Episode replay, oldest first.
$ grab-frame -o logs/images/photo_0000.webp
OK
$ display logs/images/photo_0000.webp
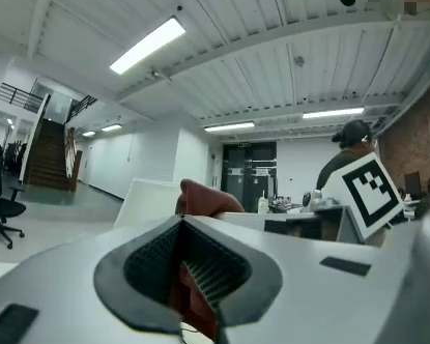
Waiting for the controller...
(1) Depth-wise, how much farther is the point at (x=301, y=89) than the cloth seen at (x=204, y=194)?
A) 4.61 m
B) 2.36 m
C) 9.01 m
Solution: B)
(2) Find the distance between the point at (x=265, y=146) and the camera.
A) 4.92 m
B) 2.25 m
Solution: A)
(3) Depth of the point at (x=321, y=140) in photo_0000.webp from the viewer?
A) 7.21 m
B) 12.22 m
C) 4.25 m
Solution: C)
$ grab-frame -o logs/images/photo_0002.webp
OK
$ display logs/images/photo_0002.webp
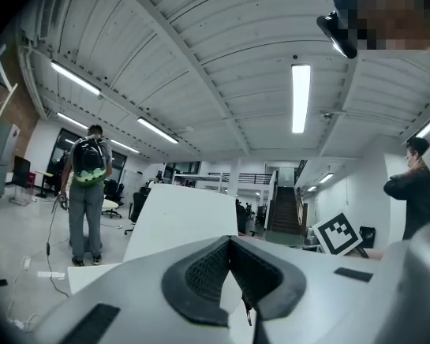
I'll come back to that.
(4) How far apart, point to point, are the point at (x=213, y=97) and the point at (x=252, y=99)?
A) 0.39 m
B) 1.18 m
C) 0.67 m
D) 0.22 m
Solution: C)
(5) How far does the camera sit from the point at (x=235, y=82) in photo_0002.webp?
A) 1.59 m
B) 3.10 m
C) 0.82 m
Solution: A)
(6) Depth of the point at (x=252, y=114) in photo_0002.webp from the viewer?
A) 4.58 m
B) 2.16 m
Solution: B)
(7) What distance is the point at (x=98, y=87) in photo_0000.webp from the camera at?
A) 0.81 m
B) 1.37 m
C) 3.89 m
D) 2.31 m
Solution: D)
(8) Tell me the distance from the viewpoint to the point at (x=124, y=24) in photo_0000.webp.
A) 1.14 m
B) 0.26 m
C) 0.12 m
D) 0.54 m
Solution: A)
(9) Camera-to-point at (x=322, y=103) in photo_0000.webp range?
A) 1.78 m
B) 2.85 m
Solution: B)
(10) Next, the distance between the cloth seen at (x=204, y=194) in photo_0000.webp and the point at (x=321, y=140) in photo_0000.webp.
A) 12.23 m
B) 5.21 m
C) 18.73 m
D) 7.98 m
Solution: B)
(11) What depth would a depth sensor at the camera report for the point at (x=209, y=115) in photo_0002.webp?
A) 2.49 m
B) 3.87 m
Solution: A)
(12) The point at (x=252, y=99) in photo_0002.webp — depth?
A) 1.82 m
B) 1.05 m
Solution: A)
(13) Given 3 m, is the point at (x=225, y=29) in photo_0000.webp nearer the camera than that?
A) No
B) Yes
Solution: B)
